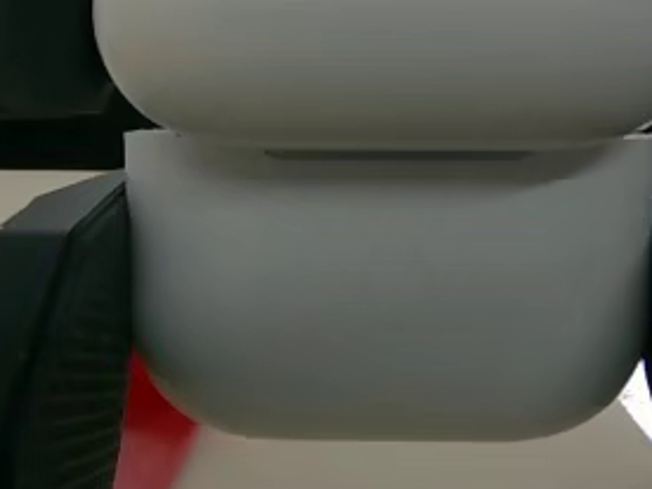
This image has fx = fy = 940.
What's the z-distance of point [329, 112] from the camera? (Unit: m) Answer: 0.078 m.
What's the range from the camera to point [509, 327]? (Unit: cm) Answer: 8.5 cm.
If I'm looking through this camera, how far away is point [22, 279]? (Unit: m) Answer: 0.074 m.
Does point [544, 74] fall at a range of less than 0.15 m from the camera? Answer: Yes.
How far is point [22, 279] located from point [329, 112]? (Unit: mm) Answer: 28 mm.
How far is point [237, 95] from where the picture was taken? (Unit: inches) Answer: 3.1 in.
